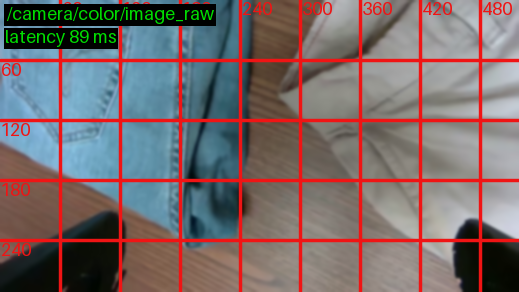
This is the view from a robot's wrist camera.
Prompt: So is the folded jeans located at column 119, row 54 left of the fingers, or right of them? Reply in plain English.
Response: To grasp the folded jeans located at column 119, row 54, the jaws have to slide left.

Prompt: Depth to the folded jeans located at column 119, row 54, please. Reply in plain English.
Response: Along the camera's viewing axis, the folded jeans located at column 119, row 54 is 0.255 metres out.

